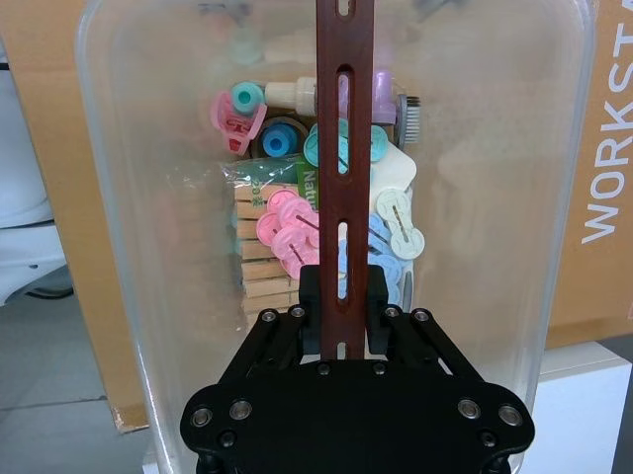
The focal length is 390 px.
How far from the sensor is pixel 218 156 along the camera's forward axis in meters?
0.30

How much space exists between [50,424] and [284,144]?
98.9cm

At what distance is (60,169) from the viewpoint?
28.5 centimetres

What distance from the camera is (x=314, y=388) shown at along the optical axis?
0.12 meters

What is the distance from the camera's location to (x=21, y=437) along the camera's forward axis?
901mm

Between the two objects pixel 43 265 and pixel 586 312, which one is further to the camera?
pixel 43 265

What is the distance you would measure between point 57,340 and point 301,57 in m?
0.85

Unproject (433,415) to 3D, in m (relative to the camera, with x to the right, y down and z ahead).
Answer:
(0.033, 0.049, 0.107)

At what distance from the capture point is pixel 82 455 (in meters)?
0.94

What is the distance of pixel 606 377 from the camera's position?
41.4 centimetres

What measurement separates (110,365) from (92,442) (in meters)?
0.79

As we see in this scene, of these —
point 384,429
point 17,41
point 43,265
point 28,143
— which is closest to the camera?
point 384,429

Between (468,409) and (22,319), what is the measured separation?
0.97m

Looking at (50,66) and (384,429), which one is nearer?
(384,429)

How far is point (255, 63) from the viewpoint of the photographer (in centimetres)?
28.7

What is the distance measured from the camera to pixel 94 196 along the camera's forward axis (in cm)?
29.6

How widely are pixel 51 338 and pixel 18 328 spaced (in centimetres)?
6.7

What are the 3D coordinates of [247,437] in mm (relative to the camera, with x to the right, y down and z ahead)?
(-18, 53, 102)

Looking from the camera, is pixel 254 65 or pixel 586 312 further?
pixel 586 312

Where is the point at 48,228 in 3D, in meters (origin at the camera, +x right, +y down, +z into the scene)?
(-0.299, -0.010, 0.433)

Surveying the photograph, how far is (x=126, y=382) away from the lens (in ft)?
1.14

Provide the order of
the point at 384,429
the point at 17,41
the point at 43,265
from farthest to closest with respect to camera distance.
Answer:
1. the point at 43,265
2. the point at 17,41
3. the point at 384,429

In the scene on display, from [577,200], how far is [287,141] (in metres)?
0.29
